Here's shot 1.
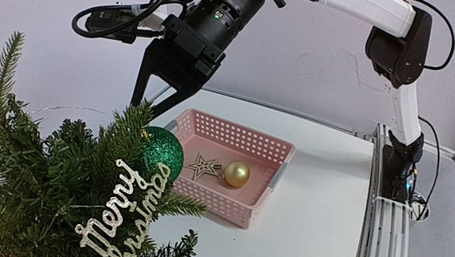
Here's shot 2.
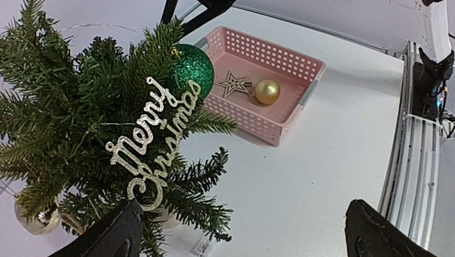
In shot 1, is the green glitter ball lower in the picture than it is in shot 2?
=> yes
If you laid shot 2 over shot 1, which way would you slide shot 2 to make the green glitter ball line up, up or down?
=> down
